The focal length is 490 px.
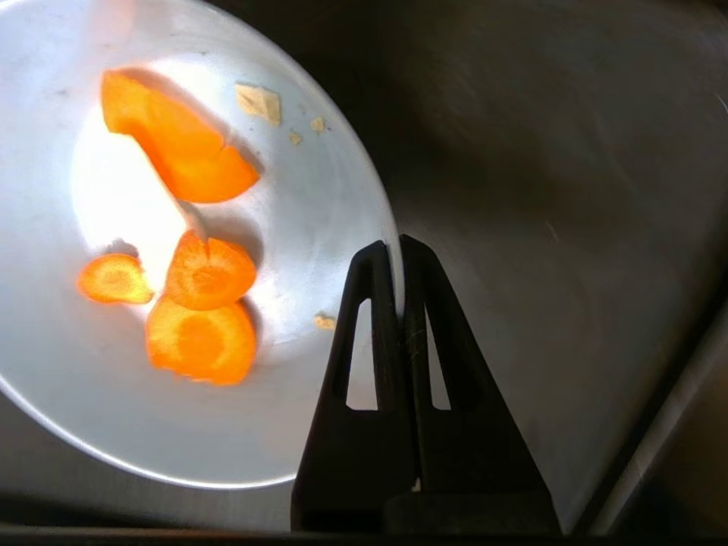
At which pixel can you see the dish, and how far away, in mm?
(17, 227), 142 mm

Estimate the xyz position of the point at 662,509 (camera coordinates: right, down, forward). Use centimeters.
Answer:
(12.2, 9.7, 20.1)

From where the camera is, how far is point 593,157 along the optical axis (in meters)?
0.15

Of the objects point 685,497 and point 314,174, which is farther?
point 685,497

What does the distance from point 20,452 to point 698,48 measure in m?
0.28

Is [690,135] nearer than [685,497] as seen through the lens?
Yes

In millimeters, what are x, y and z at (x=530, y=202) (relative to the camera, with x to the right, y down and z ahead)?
(52, -22, 153)

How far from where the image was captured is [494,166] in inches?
5.90

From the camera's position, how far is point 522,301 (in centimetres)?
16.5

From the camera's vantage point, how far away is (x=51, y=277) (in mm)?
150

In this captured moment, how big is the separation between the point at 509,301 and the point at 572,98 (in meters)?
0.07

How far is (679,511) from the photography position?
0.659 feet

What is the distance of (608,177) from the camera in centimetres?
14.9

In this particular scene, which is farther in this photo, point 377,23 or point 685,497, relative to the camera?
point 685,497

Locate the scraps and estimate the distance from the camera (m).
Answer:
(199,340), 0.158 m

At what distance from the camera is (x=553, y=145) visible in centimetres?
14.6

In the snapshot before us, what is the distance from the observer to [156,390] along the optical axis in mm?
158

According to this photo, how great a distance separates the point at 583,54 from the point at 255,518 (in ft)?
0.68

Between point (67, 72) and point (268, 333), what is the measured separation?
9.5cm
